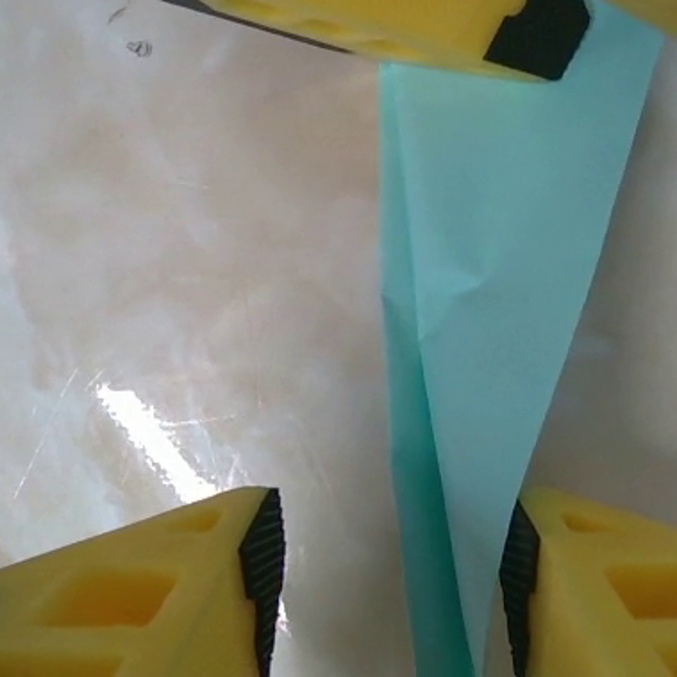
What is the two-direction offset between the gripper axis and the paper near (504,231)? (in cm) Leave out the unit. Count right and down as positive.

[1.9, -2.4]

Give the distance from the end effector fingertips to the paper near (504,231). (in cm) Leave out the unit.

5.1

